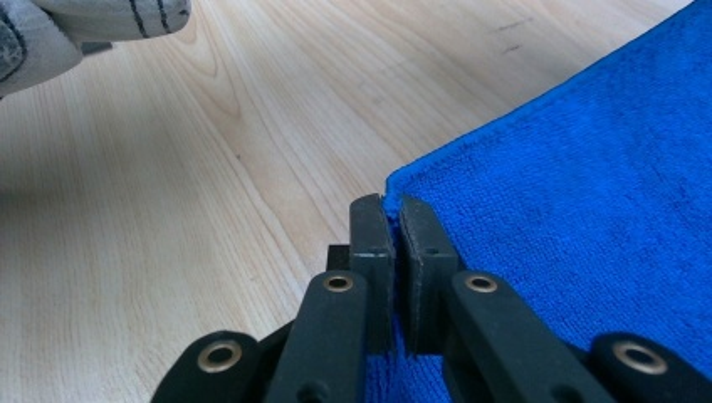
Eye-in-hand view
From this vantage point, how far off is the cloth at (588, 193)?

14.9 cm

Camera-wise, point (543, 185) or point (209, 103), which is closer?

point (543, 185)

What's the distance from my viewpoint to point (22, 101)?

20.2 cm

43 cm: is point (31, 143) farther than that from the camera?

no

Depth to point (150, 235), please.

15.5 cm

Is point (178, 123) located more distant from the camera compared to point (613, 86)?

yes

